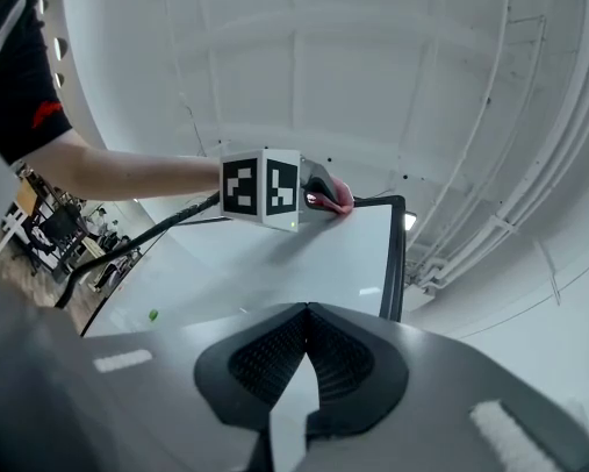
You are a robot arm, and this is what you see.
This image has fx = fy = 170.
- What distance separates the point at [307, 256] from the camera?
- It's about 273 millimeters away.
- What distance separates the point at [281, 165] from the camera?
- It's about 151 millimeters away.
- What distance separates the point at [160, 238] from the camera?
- It's about 896 millimeters away.
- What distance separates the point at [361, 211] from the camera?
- It's about 280 millimeters away.
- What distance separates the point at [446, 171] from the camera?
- It's about 1553 millimeters away.
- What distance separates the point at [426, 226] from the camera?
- It's about 2167 millimeters away.
